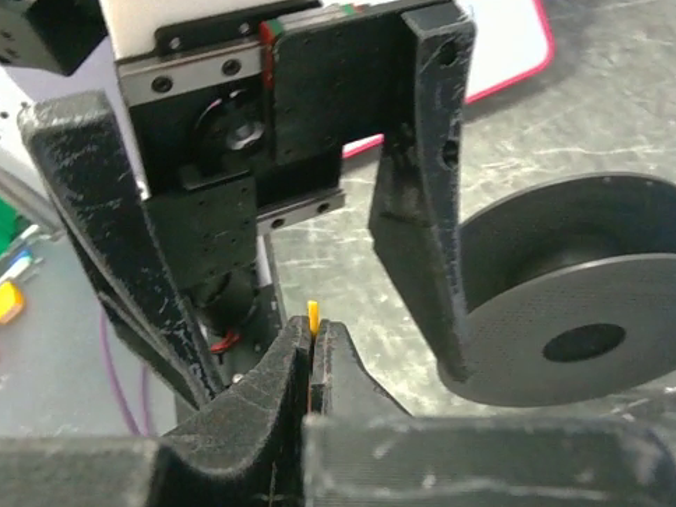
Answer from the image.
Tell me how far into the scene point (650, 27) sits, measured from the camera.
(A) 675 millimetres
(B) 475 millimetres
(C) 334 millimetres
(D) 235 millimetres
A

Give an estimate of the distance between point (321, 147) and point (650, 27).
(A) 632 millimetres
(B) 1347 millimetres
A

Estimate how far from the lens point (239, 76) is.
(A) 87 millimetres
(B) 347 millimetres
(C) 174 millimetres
C

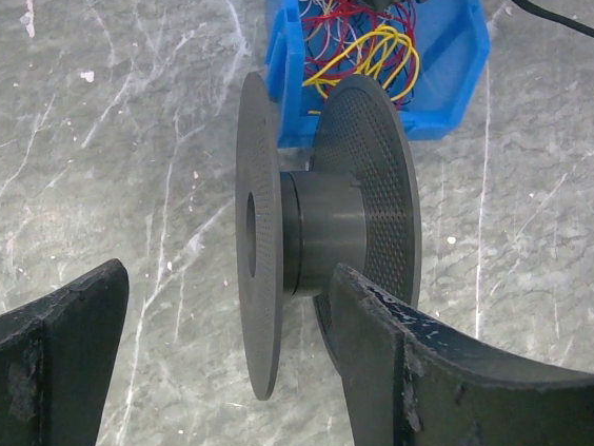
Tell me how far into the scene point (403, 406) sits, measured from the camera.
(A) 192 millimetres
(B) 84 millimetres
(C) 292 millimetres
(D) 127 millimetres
B

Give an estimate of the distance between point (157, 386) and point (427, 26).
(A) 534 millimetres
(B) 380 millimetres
B

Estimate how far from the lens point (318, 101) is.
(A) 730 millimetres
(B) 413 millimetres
B

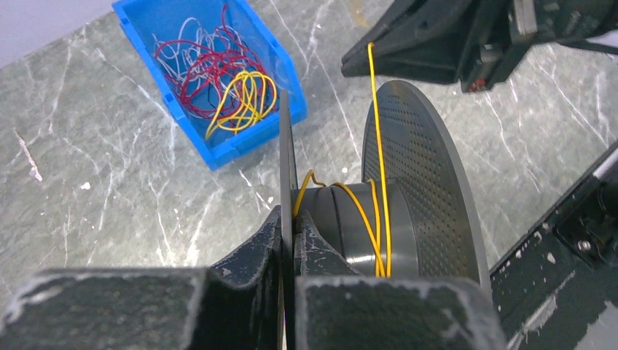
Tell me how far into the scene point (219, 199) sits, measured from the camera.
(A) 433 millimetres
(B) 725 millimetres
A

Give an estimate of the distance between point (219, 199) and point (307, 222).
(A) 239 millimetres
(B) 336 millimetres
B

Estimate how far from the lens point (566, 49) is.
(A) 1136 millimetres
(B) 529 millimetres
B

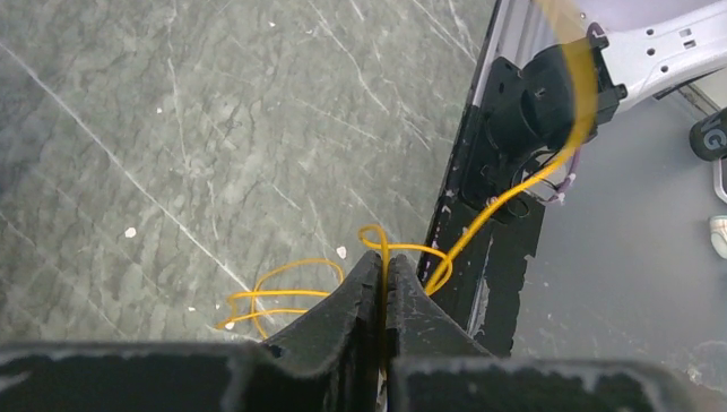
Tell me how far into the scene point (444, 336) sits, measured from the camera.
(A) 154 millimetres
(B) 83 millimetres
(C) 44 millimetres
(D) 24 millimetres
B

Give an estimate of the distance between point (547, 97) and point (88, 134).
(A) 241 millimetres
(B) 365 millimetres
B

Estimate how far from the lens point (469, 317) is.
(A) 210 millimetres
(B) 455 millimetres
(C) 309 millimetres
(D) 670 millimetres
B

